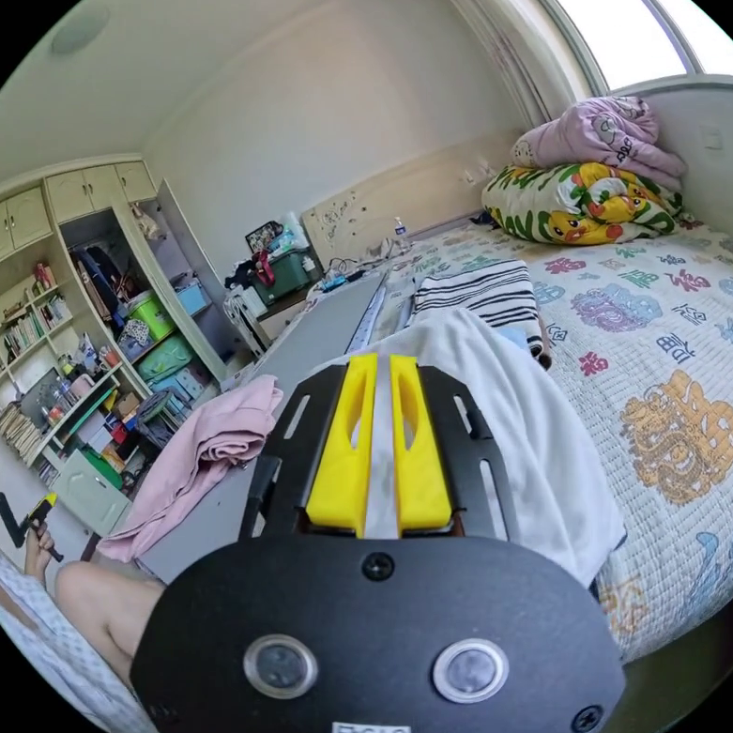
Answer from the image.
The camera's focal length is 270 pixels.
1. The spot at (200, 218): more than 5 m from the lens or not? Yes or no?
no
